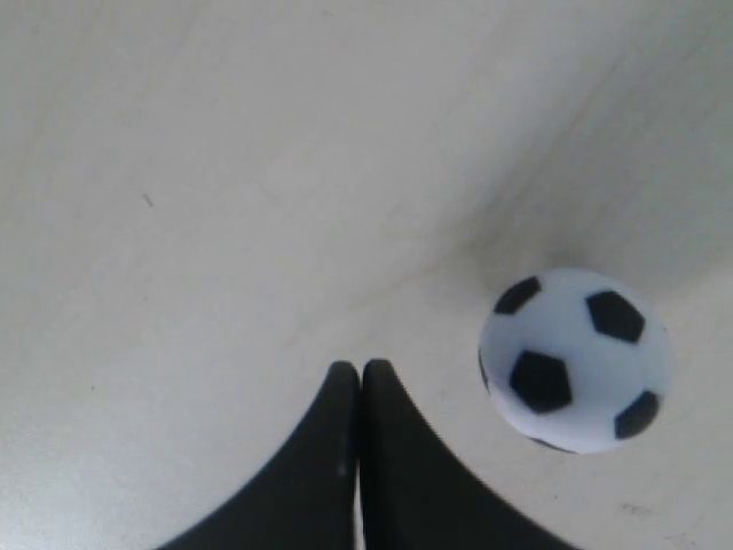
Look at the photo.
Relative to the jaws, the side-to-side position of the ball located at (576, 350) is 37 mm to the right.
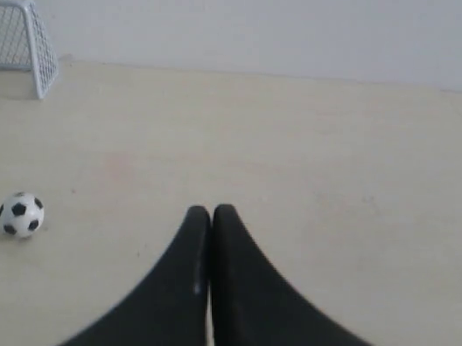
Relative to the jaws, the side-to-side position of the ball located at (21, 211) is 157 mm to the left.
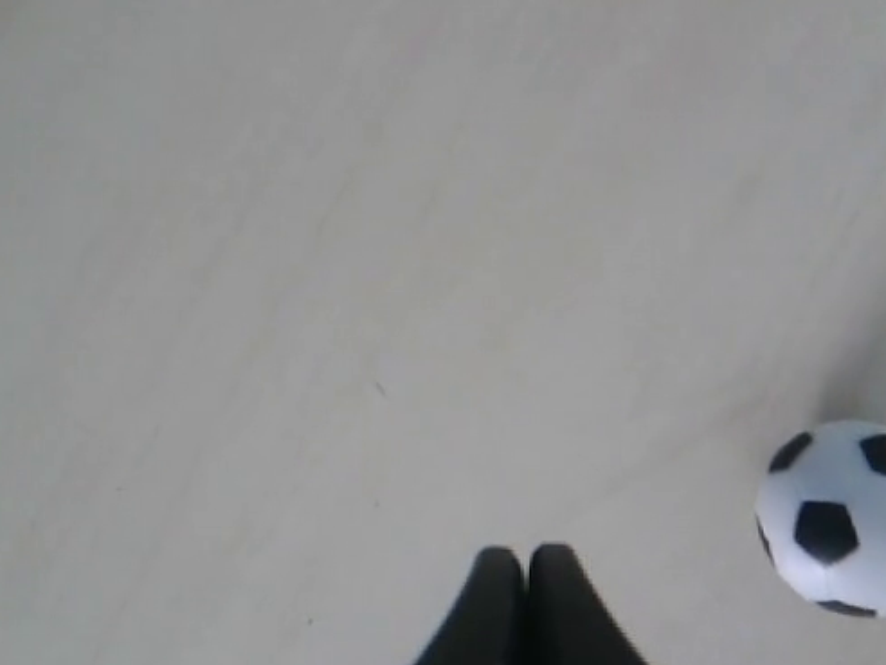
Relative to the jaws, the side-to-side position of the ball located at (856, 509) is 56 mm to the right.
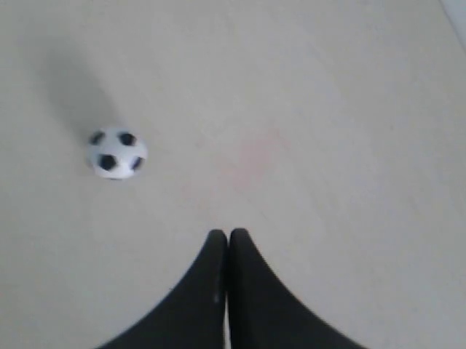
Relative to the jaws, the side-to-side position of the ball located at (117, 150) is 66 mm to the left.
